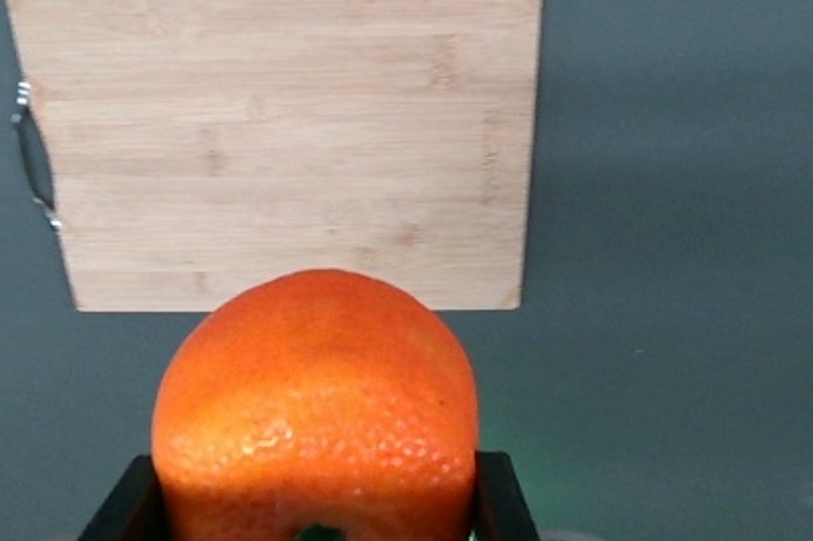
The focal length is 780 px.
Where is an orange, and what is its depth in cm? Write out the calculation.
Location: (314, 419)
Opposite edges: (151, 450), (475, 450)
Size in pixels = 475 - 151 = 324 px
Physical size ~ 6.0 cm
Depth = focal length * physical size / size in pixels = 780 * 6.0 / 324 = 14.4 cm
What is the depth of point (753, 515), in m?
0.672
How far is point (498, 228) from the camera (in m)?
0.547
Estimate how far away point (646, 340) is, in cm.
59.5
